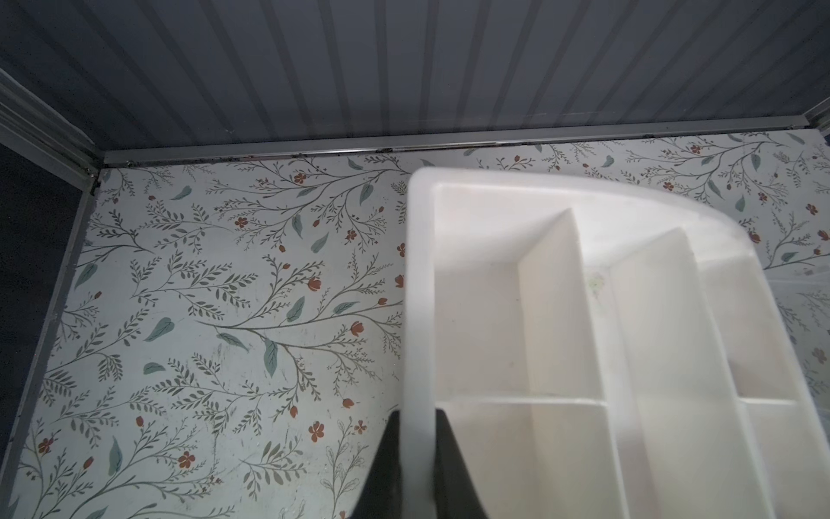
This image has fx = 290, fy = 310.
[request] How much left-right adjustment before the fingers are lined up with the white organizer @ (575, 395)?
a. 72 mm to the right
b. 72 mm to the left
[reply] a. 72 mm to the right
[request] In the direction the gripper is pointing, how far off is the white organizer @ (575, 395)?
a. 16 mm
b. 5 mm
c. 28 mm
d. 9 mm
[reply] c. 28 mm
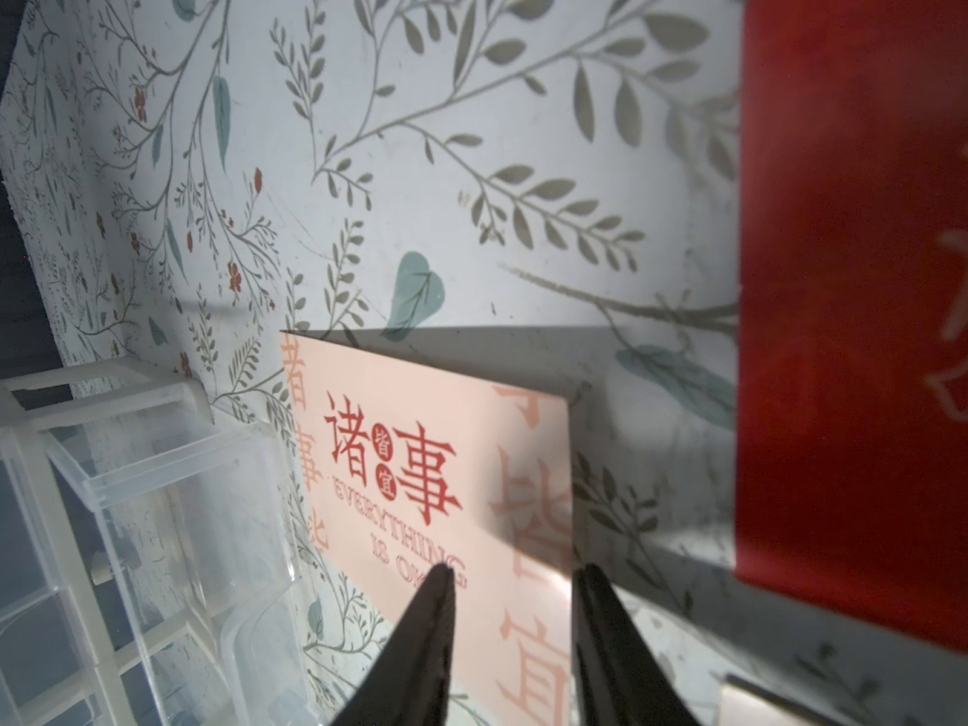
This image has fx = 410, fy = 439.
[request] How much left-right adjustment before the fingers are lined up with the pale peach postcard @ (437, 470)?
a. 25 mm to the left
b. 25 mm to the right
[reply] a. 25 mm to the left
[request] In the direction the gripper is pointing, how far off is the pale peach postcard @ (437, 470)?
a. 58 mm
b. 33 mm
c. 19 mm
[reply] b. 33 mm
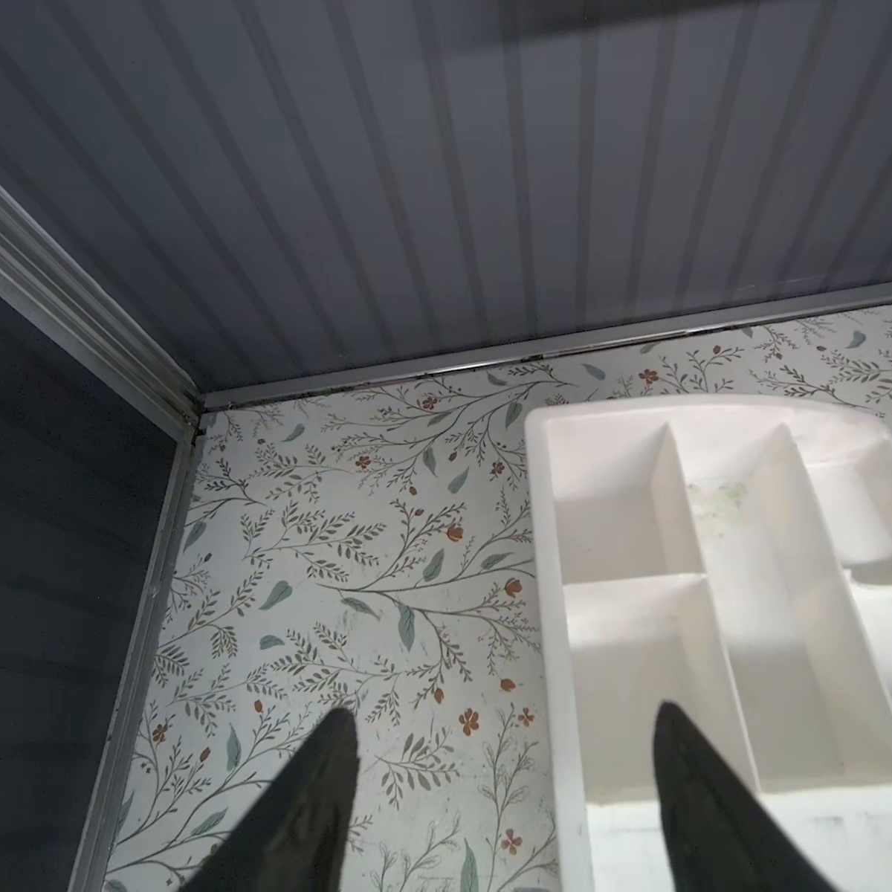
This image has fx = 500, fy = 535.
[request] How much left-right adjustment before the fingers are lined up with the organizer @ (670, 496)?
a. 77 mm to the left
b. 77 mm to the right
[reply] b. 77 mm to the right
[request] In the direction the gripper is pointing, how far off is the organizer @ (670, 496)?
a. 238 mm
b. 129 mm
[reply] b. 129 mm
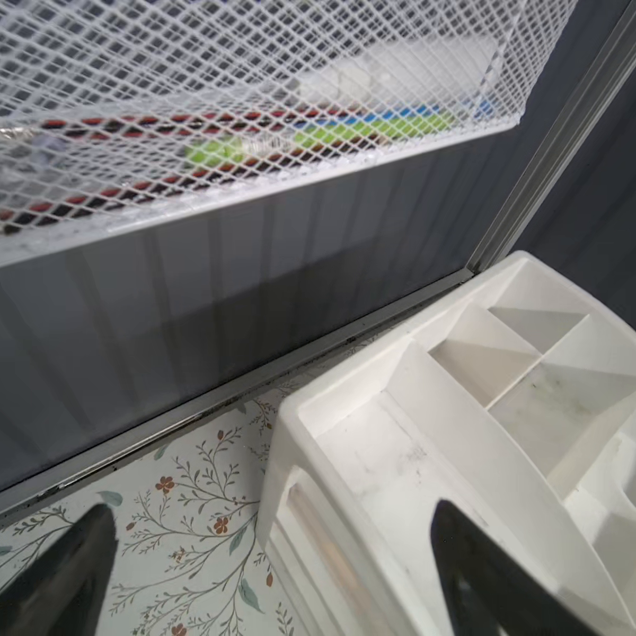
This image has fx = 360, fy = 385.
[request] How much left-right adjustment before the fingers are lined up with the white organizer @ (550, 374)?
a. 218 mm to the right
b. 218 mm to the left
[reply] a. 218 mm to the right
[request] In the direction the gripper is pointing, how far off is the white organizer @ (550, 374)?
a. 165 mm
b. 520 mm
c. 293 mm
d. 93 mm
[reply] a. 165 mm
